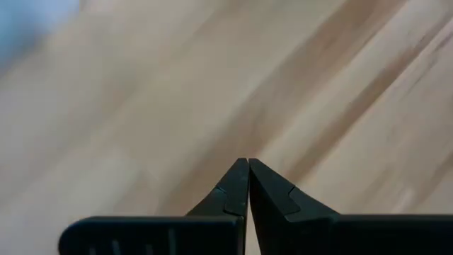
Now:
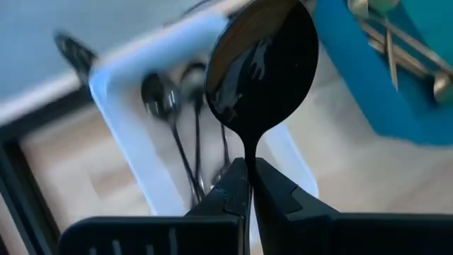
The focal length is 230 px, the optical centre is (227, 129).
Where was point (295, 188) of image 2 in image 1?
on the gripper
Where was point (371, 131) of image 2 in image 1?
out of view
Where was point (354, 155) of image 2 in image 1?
out of view
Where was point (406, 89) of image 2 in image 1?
out of view
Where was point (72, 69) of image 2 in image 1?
out of view
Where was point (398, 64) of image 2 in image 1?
out of view
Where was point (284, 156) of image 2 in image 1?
out of view
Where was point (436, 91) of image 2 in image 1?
out of view
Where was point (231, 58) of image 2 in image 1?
out of view
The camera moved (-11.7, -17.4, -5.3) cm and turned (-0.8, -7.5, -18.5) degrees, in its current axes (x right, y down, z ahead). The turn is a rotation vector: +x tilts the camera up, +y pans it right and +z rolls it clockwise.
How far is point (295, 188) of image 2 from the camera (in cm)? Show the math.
In image 1: it moves with the camera, so can't triangulate
Depth: about 7.3 cm
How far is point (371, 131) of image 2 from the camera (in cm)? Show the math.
In image 1: out of view, so can't triangulate
Depth: about 25.1 cm
